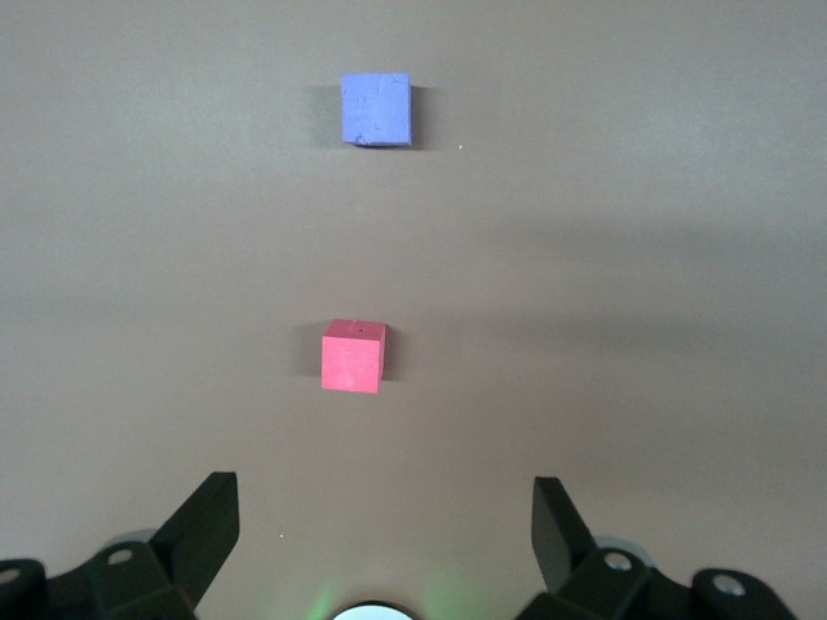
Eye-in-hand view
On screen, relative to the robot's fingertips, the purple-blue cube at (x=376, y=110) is higher.
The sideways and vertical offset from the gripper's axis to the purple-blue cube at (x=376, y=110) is 2.7 centimetres to the left and 22.1 centimetres up.
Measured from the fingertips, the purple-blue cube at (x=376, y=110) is 37.9 centimetres away.
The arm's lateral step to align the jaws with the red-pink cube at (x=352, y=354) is 5.8 centimetres to the left.
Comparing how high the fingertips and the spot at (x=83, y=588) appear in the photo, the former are higher.
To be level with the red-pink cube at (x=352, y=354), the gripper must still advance 35.4 centimetres.
